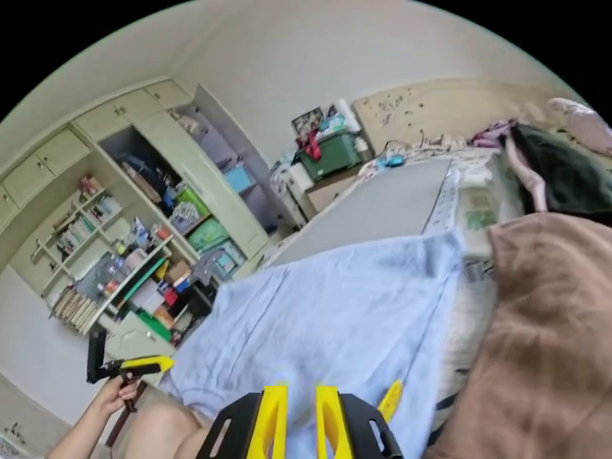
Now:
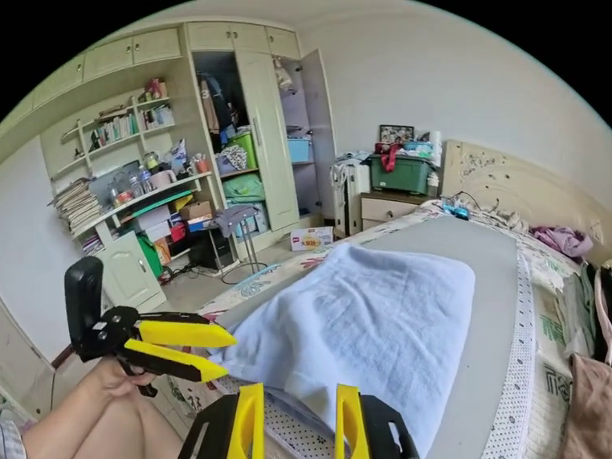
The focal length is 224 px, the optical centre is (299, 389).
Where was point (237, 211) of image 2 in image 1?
[207, 259]
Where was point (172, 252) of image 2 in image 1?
[173, 315]
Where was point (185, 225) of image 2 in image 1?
[173, 288]
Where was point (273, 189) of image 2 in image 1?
[232, 223]
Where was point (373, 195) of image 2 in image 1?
[317, 186]
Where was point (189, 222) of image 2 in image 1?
[174, 284]
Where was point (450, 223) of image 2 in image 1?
[385, 176]
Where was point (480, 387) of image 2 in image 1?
[360, 317]
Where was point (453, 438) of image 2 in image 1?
[323, 371]
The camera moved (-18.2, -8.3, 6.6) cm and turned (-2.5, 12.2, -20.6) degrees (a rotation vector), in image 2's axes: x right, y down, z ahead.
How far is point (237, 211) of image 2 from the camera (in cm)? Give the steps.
In image 1: (207, 259)
Lens distortion: too large to triangulate
Depth by eye ≈ 134.3 cm
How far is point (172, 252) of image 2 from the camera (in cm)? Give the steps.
In image 1: (173, 315)
Lens distortion: too large to triangulate
Depth by eye ≈ 187.4 cm
